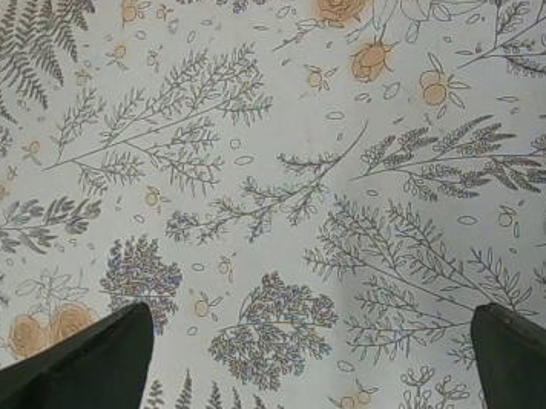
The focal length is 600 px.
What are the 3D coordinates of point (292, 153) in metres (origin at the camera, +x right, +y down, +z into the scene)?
(0.010, -0.026, 0.311)

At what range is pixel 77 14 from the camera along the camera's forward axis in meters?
0.402

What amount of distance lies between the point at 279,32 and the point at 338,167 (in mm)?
83

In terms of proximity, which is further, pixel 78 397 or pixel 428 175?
pixel 428 175

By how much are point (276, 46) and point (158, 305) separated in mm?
156

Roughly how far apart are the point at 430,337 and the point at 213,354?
0.117 m

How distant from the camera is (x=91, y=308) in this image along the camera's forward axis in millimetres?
364

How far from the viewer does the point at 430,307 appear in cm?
26.5

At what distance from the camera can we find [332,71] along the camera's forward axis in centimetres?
30.6

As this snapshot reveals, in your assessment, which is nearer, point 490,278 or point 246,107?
point 490,278

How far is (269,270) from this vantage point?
0.308m

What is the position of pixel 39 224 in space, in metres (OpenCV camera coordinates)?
(-0.149, 0.013, 0.394)

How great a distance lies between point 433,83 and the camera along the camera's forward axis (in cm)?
28.0

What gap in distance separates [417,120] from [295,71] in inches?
2.88

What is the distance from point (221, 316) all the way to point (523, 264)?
15.5 centimetres

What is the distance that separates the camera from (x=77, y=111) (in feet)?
1.283

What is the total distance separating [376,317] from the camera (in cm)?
27.7

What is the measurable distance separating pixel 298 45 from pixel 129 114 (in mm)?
114

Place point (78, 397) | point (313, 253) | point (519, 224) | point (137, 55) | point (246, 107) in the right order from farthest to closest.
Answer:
point (137, 55), point (246, 107), point (313, 253), point (519, 224), point (78, 397)

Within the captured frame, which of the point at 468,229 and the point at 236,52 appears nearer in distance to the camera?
the point at 468,229

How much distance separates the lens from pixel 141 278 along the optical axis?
0.348 m

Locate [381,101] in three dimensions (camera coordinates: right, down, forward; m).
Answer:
(0.053, -0.049, 0.291)

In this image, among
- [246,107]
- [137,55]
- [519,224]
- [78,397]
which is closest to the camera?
[78,397]
